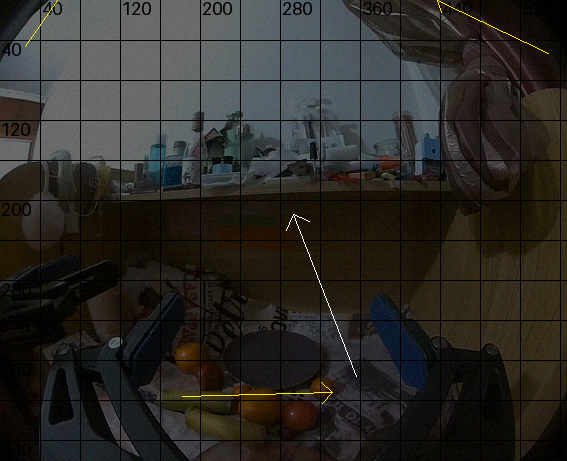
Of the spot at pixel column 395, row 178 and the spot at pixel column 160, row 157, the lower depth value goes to the spot at pixel column 395, row 178.
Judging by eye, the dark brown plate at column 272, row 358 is 39cm from the camera.
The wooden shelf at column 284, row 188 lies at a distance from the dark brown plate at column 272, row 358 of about 33cm.
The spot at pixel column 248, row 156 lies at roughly 44cm from the camera.
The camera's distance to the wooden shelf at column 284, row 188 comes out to 32cm.
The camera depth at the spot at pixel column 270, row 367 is 37cm.
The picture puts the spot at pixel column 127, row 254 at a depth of 53cm.
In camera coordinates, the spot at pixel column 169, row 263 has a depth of 63cm.
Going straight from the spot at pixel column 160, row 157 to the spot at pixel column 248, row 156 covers 25cm.
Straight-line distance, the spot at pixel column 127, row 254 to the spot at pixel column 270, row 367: 49cm.
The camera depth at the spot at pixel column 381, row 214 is 49cm.
